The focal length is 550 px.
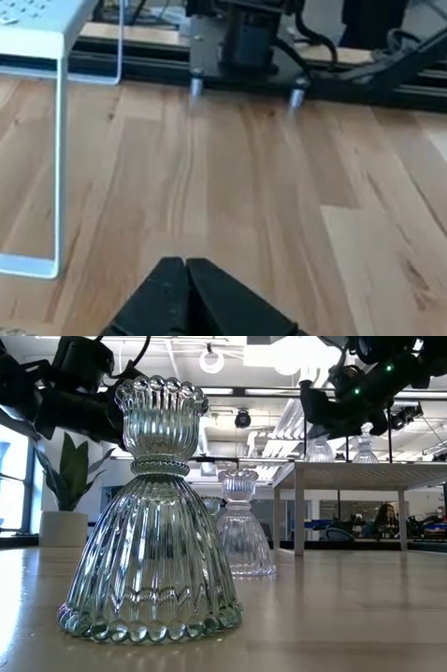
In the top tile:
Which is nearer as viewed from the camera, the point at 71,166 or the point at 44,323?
the point at 44,323

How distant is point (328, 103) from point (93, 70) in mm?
258

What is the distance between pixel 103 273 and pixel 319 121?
1.041ft

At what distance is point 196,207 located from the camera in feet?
1.372

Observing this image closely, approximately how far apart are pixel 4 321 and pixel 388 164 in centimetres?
36.7

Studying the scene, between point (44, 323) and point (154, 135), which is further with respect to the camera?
point (154, 135)

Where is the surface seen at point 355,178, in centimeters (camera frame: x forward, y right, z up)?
(49.4, 11.0, -0.9)

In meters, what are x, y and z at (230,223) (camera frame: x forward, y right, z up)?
(0.408, 0.004, -0.041)

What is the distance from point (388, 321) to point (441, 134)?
299mm

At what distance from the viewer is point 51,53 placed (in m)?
0.252

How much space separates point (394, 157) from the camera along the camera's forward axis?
0.535 meters

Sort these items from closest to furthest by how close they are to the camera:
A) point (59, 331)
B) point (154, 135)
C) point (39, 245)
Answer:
point (59, 331) < point (39, 245) < point (154, 135)

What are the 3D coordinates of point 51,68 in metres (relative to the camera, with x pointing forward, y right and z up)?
(0.592, -0.191, 0.111)

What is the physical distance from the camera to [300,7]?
0.580m

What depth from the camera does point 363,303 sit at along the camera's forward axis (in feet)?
1.179

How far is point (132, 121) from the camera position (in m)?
0.522

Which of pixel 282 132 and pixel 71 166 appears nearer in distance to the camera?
pixel 71 166

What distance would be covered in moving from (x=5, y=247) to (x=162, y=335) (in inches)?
12.07

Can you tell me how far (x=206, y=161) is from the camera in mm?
478

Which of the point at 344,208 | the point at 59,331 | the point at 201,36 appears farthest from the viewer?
the point at 201,36

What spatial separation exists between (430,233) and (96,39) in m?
0.415

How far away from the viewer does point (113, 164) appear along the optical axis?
0.451m

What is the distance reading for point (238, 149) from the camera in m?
0.504
